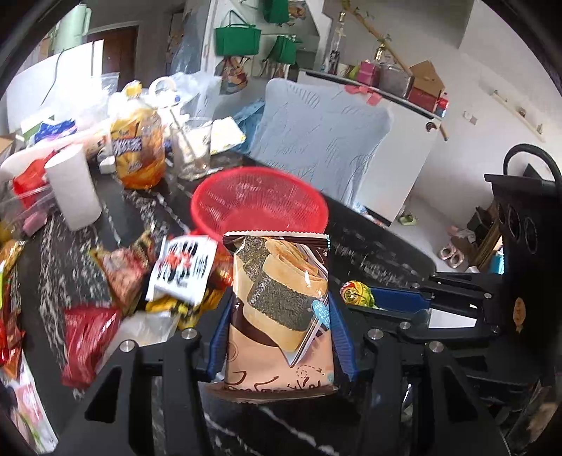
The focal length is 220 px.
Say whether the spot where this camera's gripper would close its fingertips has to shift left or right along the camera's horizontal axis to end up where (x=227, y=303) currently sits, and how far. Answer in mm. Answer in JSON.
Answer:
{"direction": "left", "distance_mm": 25}

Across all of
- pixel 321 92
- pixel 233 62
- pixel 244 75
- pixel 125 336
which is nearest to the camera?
pixel 125 336

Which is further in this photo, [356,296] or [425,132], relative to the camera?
[425,132]

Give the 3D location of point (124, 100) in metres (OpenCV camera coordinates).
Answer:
(-0.270, -0.238, 0.242)

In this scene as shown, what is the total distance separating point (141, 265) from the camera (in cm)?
18.6

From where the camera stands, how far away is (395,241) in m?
0.357

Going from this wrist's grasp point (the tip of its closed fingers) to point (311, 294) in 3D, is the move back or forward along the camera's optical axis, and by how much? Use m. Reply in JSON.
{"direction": "back", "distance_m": 0.021}

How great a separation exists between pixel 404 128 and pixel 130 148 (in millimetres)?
1575

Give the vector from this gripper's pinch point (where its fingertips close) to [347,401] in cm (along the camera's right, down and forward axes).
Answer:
(6.8, 13.0, 3.1)

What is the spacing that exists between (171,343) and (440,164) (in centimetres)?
271.0

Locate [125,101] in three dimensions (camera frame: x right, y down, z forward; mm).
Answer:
(-269, -237, 244)

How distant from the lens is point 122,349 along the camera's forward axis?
0.060 meters

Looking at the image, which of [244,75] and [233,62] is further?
[244,75]

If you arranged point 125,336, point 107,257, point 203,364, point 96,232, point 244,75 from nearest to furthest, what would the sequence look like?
1. point 203,364
2. point 125,336
3. point 107,257
4. point 96,232
5. point 244,75

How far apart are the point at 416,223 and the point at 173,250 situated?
216.3 cm

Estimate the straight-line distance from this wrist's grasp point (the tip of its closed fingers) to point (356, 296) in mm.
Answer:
57

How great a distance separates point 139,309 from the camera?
0.198 m

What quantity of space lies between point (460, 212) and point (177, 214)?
9.409 ft

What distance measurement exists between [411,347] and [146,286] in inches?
9.34

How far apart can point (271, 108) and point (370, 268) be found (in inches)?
24.79

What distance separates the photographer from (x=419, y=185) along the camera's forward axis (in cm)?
214.3

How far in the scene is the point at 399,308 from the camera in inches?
5.39

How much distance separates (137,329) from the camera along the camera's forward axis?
0.141m

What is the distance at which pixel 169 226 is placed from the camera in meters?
0.295

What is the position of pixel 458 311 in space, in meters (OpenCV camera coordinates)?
(0.134, 0.056, 0.114)

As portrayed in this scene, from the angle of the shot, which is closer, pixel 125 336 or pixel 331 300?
pixel 331 300

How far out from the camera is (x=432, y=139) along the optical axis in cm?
110.5
